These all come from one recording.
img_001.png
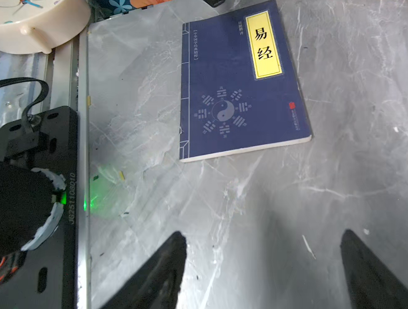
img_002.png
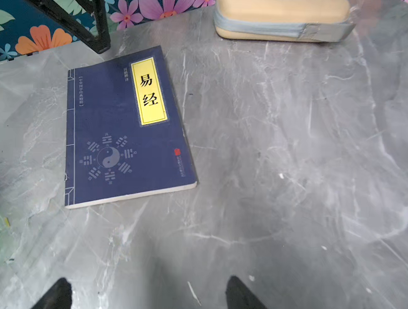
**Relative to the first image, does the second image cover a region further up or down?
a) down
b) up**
b

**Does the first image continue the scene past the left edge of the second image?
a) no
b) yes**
b

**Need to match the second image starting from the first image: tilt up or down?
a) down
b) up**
b

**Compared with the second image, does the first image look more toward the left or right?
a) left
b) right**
a

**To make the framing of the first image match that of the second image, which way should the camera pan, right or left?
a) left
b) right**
b

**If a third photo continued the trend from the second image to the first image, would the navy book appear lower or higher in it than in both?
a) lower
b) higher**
b

